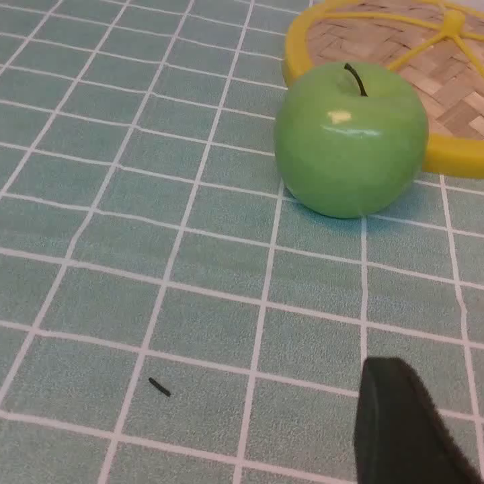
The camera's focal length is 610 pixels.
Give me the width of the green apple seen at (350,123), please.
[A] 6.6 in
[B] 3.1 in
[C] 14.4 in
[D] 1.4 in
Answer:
[B] 3.1 in
